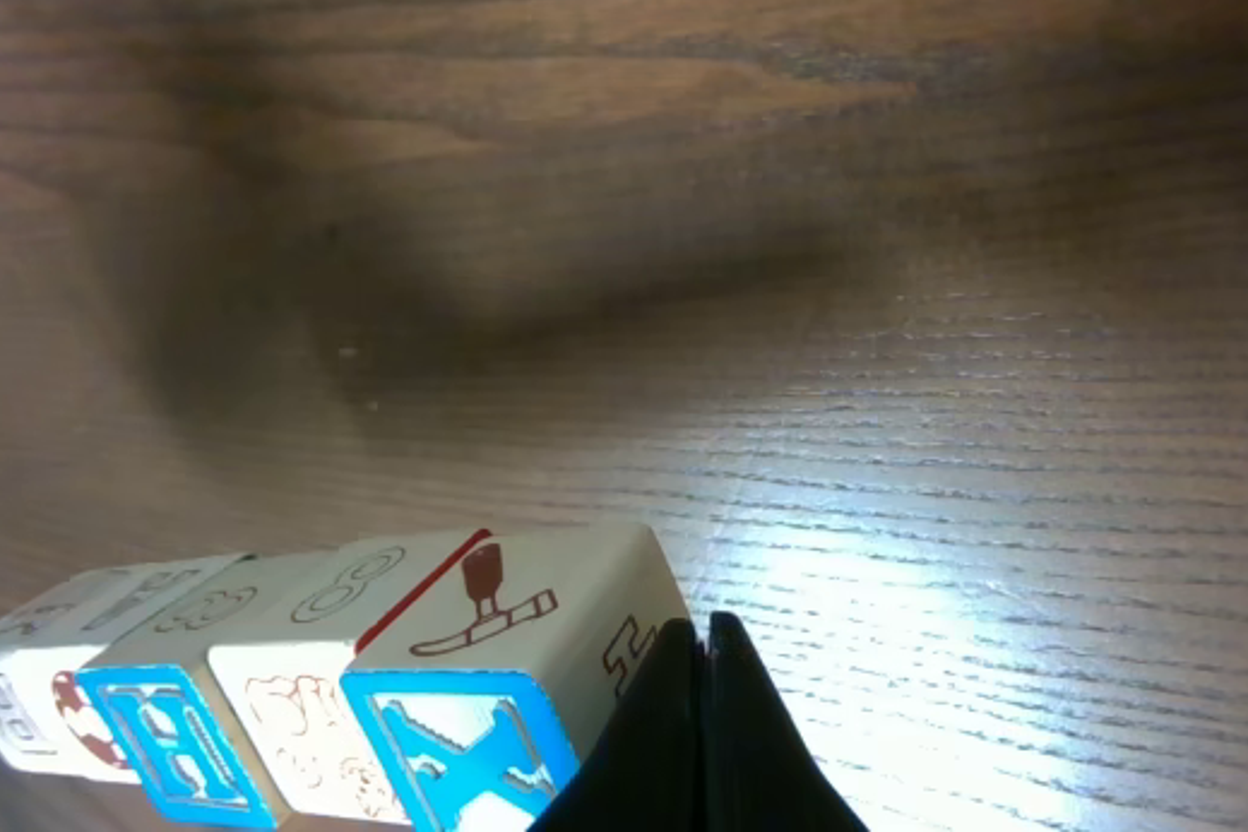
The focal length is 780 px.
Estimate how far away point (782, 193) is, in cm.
16.9
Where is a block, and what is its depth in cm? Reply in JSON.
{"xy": [484, 686], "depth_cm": 8.5}
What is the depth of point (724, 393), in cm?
18.1
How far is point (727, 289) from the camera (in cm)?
17.7
